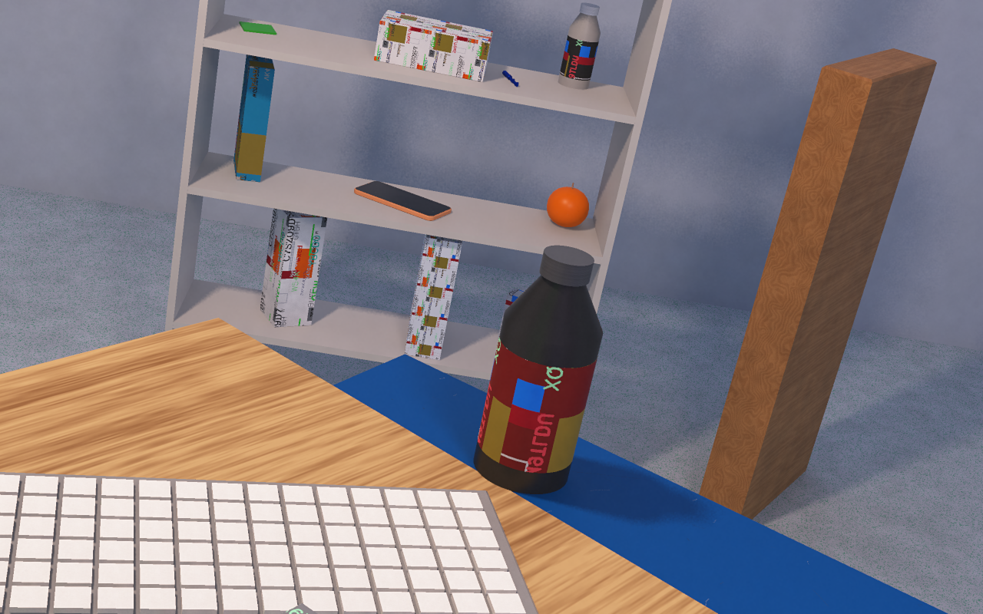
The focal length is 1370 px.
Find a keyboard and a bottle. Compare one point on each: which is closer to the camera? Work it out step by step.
Keyboard: pixel (249, 548), depth ~ 69.0 cm
Bottle: pixel (541, 378), depth ~ 79.4 cm
Comparison: 69.0 < 79.4
Closer to the camera: keyboard
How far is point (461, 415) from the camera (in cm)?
90.2
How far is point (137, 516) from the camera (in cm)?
70.2
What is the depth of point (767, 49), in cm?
319.6
